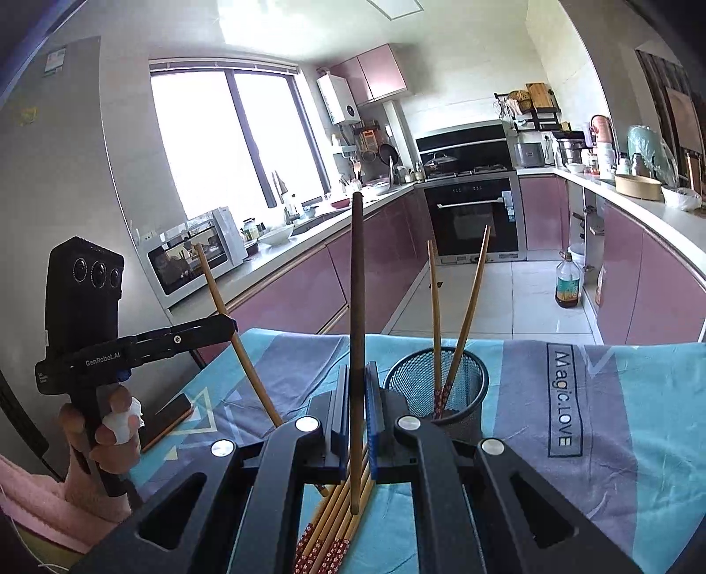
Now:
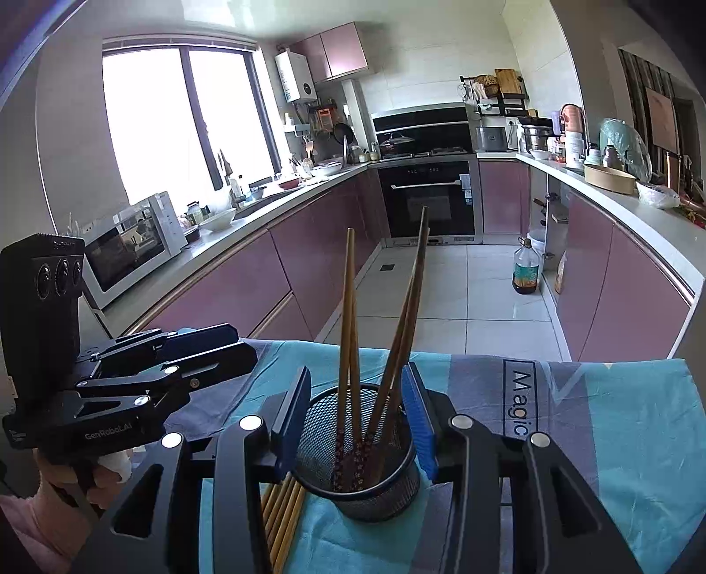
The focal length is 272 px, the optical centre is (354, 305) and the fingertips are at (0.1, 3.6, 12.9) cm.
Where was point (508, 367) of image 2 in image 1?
[550, 349]
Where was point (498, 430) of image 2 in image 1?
[545, 397]
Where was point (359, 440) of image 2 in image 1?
[440, 389]
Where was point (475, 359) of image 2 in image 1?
[524, 343]
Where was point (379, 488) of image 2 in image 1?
[462, 414]
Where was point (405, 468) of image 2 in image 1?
[479, 401]
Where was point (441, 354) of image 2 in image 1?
[495, 341]
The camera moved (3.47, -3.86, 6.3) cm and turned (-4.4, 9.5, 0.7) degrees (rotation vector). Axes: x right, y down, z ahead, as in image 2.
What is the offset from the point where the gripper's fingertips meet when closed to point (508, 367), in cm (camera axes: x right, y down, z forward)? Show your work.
Match in image 1: (550, 349)
Lens distortion: large, but it has little effect on this depth
With the camera's turn undone = (550, 349) rotated by (4.4, -9.5, -0.7) degrees = (487, 323)
Parallax in y = 323 - 367 = -44 px
Pixels from centre = 323 - 305 = 18 px
Depth = (focal length × move down - pixels from centre × move ahead) / parallax = (272 × (-3.86) - 18 × 6.3) / (-44) = (-1049.92 - 113.4) / (-44) = -1163.32 / (-44) = 26.4 cm
Right of the camera ≈ 17.2 cm
Down from the camera ≈ 6.9 cm
Offset = (right, down, depth) - fingertips = (17.2, 6.9, 26.4) - (0.1, 3.6, 12.9) = (17.1, 3.3, 13.5) cm
Between the fingers? no
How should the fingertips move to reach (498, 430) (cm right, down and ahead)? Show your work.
Match in image 1: (545, 397)
Lens distortion: large, but it has little effect on this depth
With the camera's turn undone = (545, 397) rotated by (4.4, -9.5, -0.7) degrees = (482, 365)
Parallax in y = 365 - 430 = -65 px
Pixels from centre = 365 - 305 = 60 px
Depth = (focal length × move down - pixels from centre × move ahead) / parallax = (272 × (-3.86) - 60 × 6.3) / (-65) = (-1049.92 - 378) / (-65) = -1427.92 / (-65) = 22.0 cm
Right of the camera ≈ 14.2 cm
Down from the camera ≈ 12.3 cm
Offset = (right, down, depth) - fingertips = (14.2, 12.3, 22.0) - (0.1, 3.6, 12.9) = (14.1, 8.7, 9.1) cm
Between the fingers? no
